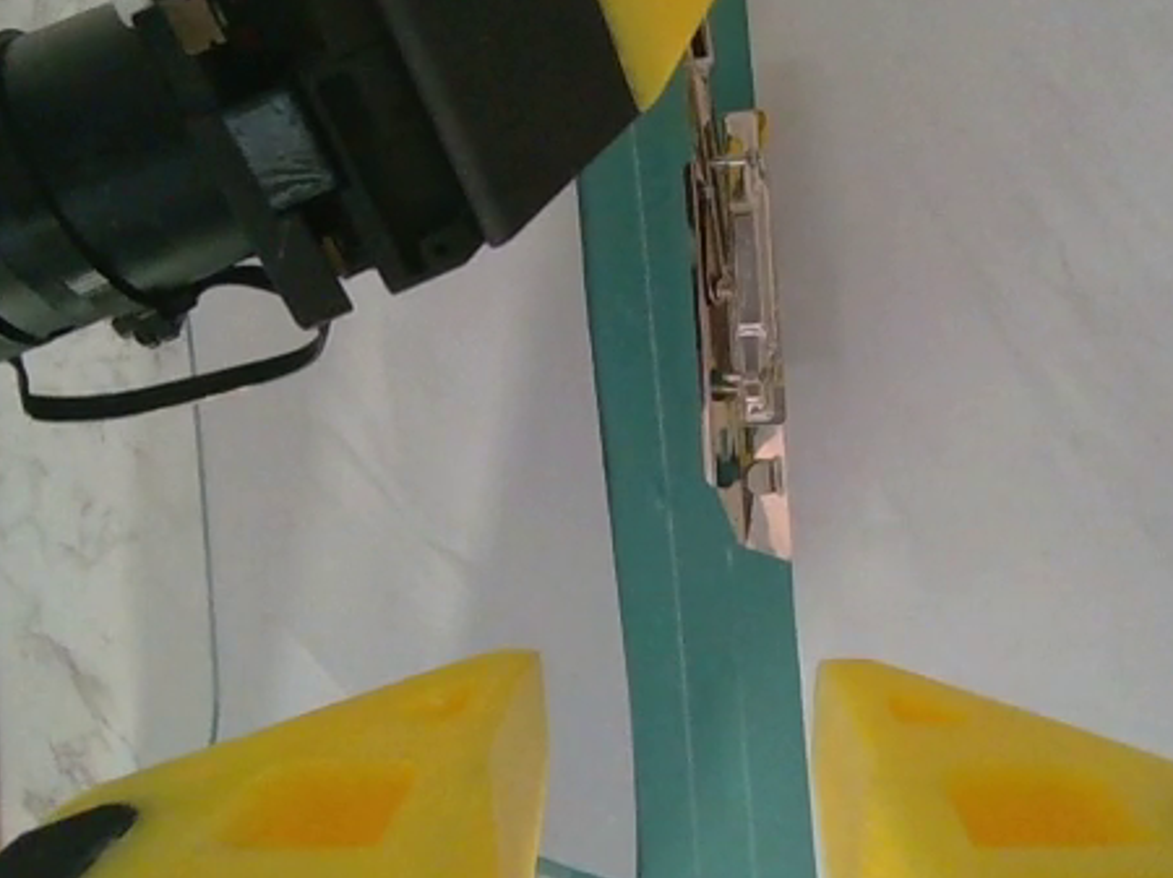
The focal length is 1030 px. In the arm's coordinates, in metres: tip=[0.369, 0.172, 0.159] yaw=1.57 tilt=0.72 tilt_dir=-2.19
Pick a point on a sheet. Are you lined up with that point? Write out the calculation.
Sheet: at (1145, 196)
Going straight down, the gripper lands at: (1092, 465)
Offset right in the image ≈ 0.010 m
Offset up in the image ≈ 0.054 m
Image right, in the arm's axes = (cos(yaw), sin(yaw)) = (cos(1.57), sin(1.57)) = (0.001, 1.000)
Image up, in the arm's axes = (-sin(yaw), cos(yaw)) = (-1.000, 0.001)
Move = offset right × image right + offset up × image up = 0.010 × (0.001, 1.000) + 0.054 × (-1.000, 0.001) = (-0.054, 0.010) m
New position = tip + move = (0.369, 0.172) + (-0.054, 0.010) = (0.315, 0.182) m
Length of the move = √((-0.054)² + 0.010²) = 0.055 m
Lined up (within 0.02 m)? 0.055 ≥ 0.02, so no
